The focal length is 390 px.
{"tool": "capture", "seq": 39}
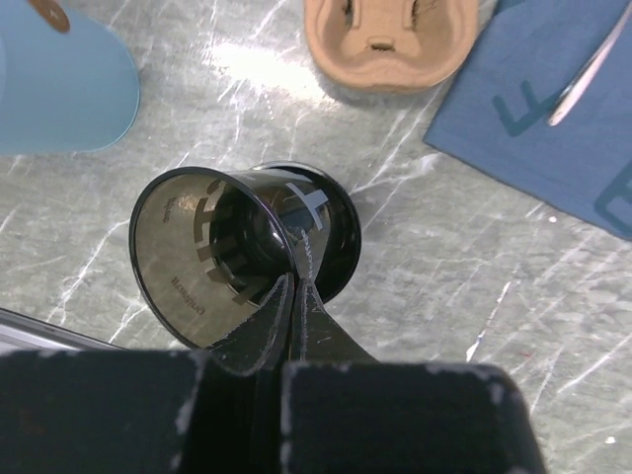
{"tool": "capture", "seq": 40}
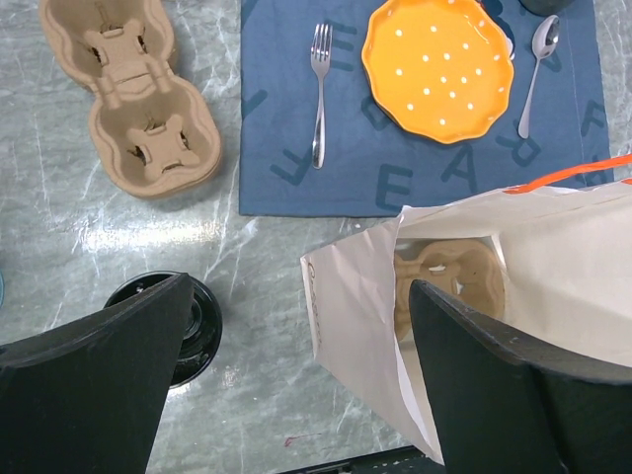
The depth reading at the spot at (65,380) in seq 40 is 75 mm.
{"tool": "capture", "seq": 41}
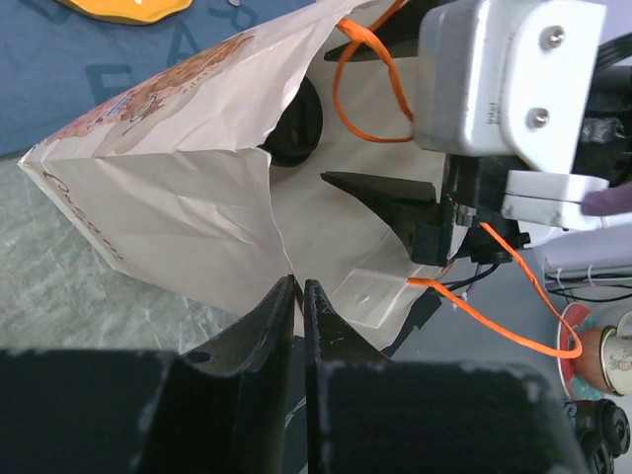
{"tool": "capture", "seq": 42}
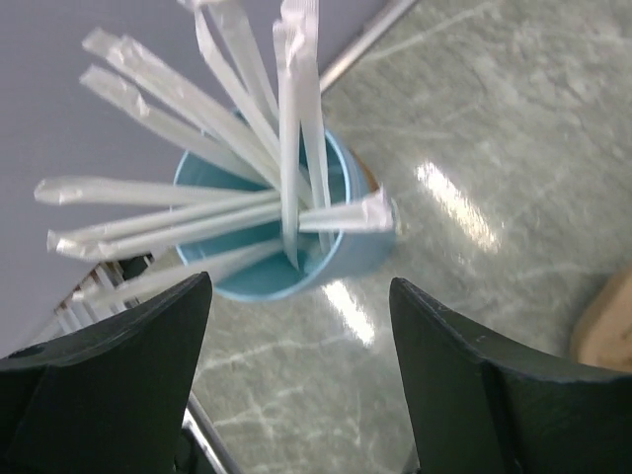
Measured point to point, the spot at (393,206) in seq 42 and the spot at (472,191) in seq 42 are 64 mm apart.
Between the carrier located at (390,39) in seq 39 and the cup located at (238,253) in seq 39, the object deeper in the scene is the carrier.
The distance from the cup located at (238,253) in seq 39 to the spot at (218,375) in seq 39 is 186 mm.
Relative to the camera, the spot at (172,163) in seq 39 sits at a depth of 328 mm.
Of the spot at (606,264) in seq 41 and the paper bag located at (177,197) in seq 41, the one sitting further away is the spot at (606,264) in seq 41.
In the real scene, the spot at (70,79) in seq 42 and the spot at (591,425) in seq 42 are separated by 296 mm, point to point.
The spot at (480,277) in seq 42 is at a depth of 308 mm.
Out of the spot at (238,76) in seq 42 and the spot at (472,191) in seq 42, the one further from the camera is the spot at (472,191) in seq 42.
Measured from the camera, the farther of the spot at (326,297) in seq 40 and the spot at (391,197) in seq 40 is the spot at (391,197) in seq 40.
